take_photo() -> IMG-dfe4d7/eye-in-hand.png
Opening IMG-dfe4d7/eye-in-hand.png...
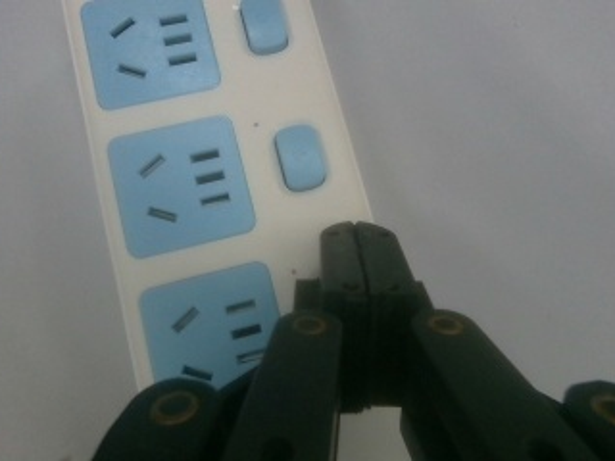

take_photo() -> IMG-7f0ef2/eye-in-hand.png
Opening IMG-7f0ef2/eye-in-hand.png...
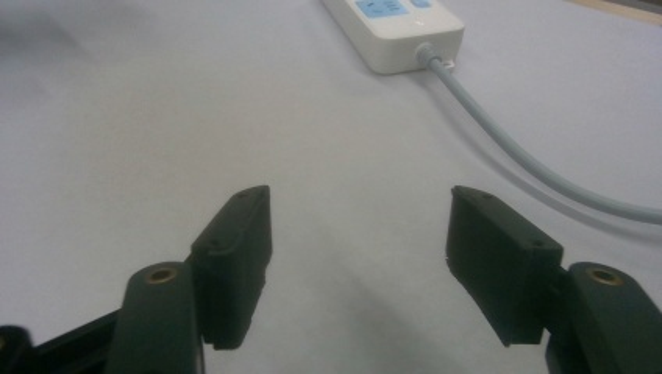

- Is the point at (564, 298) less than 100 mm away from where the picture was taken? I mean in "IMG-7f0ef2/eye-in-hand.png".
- yes
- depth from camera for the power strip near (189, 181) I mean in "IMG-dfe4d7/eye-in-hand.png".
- 114 mm
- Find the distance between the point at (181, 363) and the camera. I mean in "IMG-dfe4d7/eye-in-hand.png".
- 107 mm
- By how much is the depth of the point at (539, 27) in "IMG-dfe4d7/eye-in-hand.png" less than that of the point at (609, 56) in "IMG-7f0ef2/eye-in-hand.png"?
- 108 mm
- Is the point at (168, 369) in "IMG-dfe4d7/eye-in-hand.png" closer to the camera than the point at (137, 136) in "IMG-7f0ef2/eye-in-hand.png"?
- yes
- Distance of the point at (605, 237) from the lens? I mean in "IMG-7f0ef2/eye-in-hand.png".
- 162 mm
